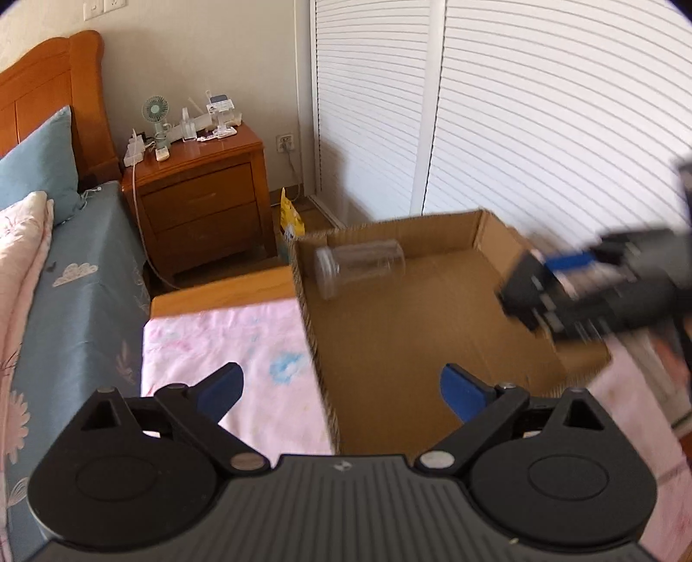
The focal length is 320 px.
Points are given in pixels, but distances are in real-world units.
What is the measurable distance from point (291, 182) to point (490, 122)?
1.147 m

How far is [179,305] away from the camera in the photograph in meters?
0.361

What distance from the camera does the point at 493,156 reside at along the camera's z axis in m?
0.551

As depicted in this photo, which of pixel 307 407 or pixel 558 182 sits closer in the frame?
pixel 307 407

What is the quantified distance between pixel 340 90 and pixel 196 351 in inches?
42.15

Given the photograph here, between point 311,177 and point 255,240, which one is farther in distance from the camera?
point 311,177

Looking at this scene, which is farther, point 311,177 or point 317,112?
point 311,177

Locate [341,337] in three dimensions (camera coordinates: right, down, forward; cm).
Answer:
(-0.1, 4.6, 31.3)

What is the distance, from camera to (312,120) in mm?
1309

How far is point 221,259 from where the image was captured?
1201mm

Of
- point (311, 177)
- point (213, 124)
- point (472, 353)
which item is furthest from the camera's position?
point (311, 177)

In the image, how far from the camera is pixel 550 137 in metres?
0.416

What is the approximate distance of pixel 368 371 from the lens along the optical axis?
28.4 centimetres

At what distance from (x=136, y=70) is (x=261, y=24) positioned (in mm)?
522

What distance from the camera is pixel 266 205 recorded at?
1.098 m

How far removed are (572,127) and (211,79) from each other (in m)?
1.236

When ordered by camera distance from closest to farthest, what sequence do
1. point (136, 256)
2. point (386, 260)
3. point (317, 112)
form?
point (386, 260) → point (136, 256) → point (317, 112)

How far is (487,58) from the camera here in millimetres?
446

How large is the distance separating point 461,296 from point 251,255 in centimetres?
101.6

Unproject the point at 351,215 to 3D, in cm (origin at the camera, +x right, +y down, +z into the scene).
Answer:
(3.9, -30.9, 131.6)

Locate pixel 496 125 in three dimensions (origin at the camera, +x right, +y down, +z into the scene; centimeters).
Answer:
(29.7, -31.8, 51.1)

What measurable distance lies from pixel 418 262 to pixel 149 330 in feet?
1.120

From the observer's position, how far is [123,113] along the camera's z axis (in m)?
0.881
